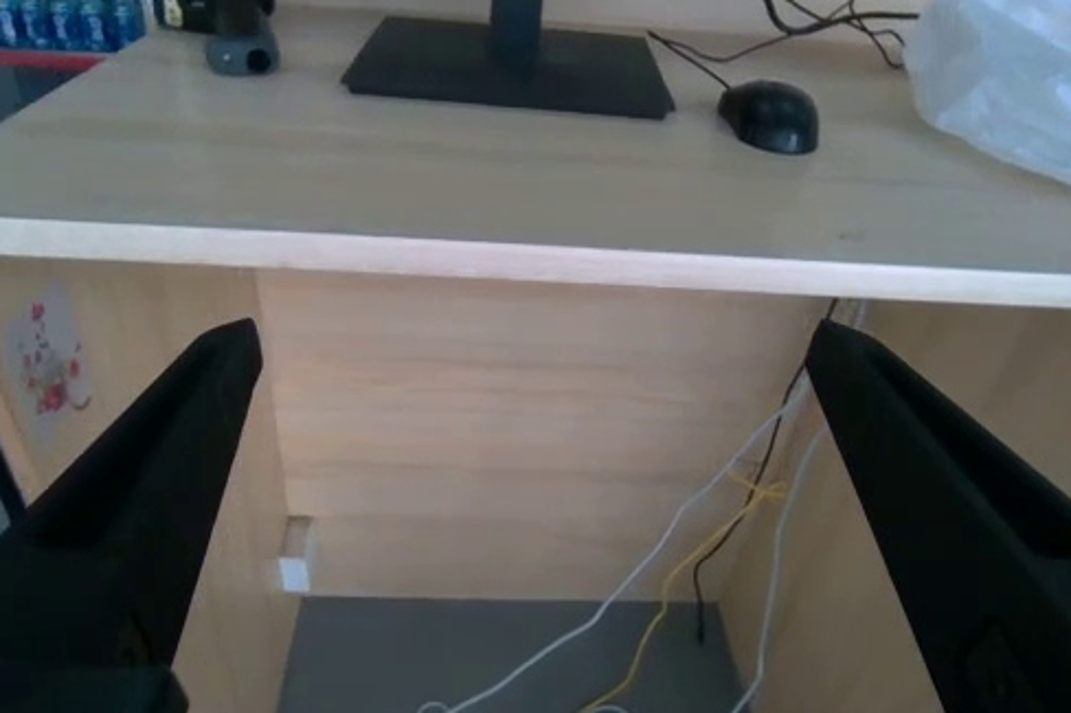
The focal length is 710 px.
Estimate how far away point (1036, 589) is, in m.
0.076
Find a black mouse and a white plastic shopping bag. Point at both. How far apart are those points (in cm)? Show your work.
Black mouse: pixel (767, 108), depth ≈ 45.5 cm
White plastic shopping bag: pixel (1045, 53), depth ≈ 43.7 cm
Gap across the image ≈ 17.0 cm
Depth gap = 45.5 - 43.7 = 1.8 cm
Straight-line distance = √(gap across the image² + depth gap²) = √(17.0² + 1.8²) = 17.1 cm
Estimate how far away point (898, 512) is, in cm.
10.3
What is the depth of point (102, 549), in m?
0.081
